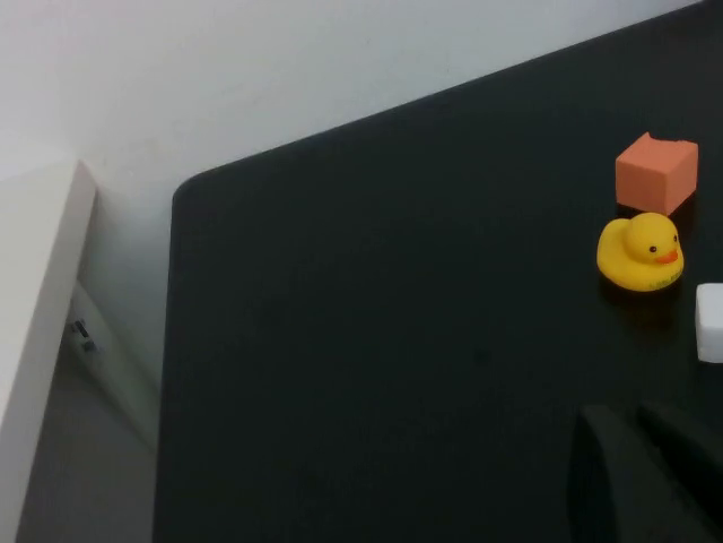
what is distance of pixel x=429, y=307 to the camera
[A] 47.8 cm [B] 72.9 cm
[A]
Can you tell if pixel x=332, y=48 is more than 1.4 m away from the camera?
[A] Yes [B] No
[B]
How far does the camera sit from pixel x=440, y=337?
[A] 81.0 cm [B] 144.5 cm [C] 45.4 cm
[C]
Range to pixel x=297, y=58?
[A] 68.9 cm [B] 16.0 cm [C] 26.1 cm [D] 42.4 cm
[A]
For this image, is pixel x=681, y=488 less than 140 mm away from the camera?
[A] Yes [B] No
[A]
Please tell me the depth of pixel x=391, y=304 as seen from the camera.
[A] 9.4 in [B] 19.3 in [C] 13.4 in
[B]
